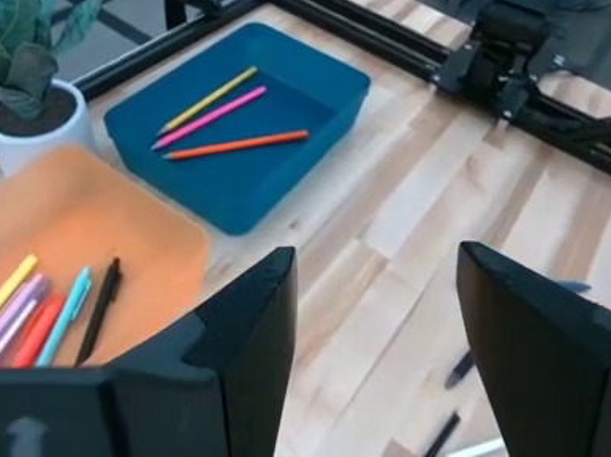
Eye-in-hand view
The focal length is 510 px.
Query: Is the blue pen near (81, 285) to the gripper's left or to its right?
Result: For the blue pen near (81, 285), it's left.
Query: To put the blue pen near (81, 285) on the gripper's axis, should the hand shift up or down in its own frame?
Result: Move down.
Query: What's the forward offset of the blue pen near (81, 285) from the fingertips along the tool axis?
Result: Around 294 mm to go.
